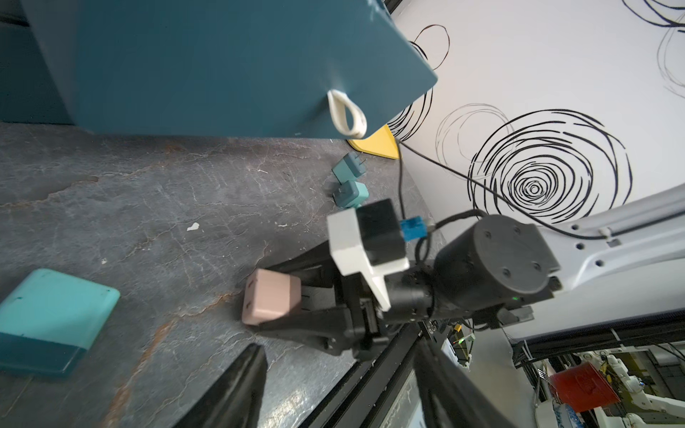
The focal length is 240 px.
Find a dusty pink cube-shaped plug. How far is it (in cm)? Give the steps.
Position in the image: (272, 289)
Edge pixels: (245, 295), (299, 303)
Apparent size = √((299 − 245)² + (303 − 295)²) = 55 px
Real size ≈ 4.8 cm
Depth = focal length × real size ÷ apparent size = 240 × 4.8 ÷ 55 = 20.9 cm
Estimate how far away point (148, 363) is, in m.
0.161
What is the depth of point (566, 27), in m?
0.543
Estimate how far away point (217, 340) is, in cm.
19.4
